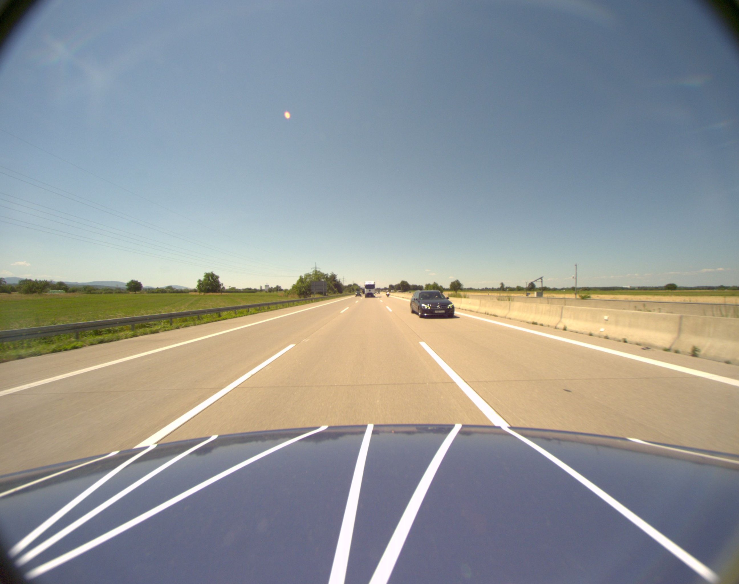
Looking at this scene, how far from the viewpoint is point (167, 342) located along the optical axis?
31.3 feet

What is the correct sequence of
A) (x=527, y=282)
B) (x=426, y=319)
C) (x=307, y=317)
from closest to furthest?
(x=426, y=319)
(x=307, y=317)
(x=527, y=282)

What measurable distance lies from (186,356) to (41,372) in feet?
9.18

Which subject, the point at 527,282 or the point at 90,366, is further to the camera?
the point at 527,282

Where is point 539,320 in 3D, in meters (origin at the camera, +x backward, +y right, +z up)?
(-10.37, 6.73, -1.03)

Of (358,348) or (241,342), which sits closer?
(358,348)

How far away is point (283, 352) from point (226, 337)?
4.23m

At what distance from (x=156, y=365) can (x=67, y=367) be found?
2.22m

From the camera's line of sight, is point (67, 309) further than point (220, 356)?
Yes

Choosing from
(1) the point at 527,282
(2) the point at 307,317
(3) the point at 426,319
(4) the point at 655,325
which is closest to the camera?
(4) the point at 655,325

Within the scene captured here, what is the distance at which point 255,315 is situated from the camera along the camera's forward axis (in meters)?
19.8

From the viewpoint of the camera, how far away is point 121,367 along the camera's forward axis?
624 cm

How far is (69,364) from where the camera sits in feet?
22.0

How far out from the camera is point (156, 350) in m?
8.11

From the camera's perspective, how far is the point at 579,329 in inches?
328

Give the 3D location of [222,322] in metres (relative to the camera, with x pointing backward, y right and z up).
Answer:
(-15.88, -9.08, -1.65)

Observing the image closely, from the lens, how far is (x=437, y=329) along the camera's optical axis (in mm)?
10379

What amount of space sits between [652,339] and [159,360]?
12.4 metres

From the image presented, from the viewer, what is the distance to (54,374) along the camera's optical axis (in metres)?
5.86

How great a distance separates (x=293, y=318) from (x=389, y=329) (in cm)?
842

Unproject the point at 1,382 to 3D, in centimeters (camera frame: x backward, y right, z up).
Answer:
(-538, -766, -182)

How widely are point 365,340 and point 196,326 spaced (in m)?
10.2

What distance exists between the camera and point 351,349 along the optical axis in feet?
24.6
